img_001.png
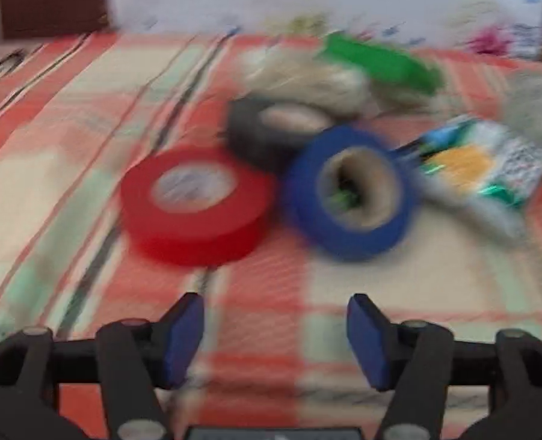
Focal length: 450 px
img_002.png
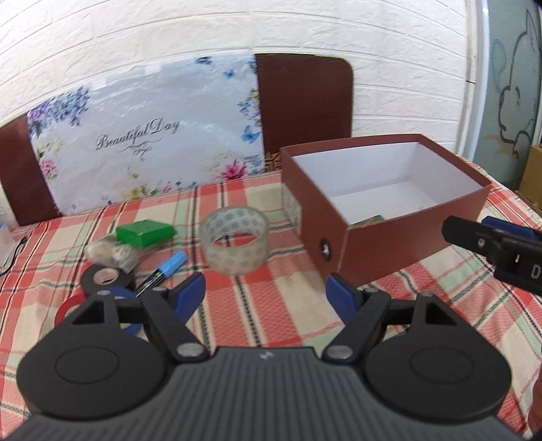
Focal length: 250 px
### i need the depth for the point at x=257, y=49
40.2 cm

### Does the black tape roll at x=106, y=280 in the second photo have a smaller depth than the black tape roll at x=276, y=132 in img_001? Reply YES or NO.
NO

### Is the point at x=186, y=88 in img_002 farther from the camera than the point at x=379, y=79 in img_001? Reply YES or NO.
YES

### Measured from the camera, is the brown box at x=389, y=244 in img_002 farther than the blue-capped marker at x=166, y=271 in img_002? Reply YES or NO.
NO

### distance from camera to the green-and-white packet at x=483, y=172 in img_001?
20.1 cm

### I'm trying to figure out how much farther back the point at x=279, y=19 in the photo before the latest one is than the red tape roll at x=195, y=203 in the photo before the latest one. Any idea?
23.6 cm

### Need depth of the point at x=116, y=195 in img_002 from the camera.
46.5 cm

